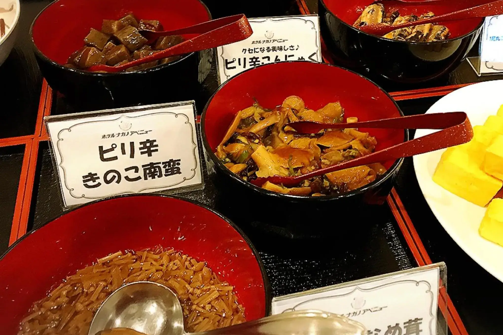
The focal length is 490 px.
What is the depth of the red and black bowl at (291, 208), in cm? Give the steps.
Edges: (207, 161), (402, 161)
Real size ~ 14.3 cm
Size in pixels = 402 - 207 = 195 px
Distance = focal length * real size / size in pixels = 490 * 14.3 / 195 = 35.9 cm
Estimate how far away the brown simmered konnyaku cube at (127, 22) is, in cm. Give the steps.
Edges: (116, 25), (138, 22)
Real size ~ 2.0 cm
Size in pixels = sqrt((138 - 116)**2 + (25 - 22)**2) = 22 px
Distance = focal length * real size / size in pixels = 490 * 2.0 / 22 = 44.5 cm
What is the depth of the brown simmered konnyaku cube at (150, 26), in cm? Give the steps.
Edges: (139, 24), (162, 26)
Real size ~ 2.3 cm
Size in pixels = sqrt((162 - 139)**2 + (26 - 24)**2) = 23 px
Distance = focal length * real size / size in pixels = 490 * 2.3 / 23 = 49.0 cm
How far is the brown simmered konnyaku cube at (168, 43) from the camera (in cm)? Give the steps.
Edges: (153, 48), (184, 38)
Real size ~ 2.9 cm
Size in pixels = sqrt((184 - 153)**2 + (48 - 38)**2) = 33 px
Distance = focal length * real size / size in pixels = 490 * 2.9 / 33 = 43.1 cm
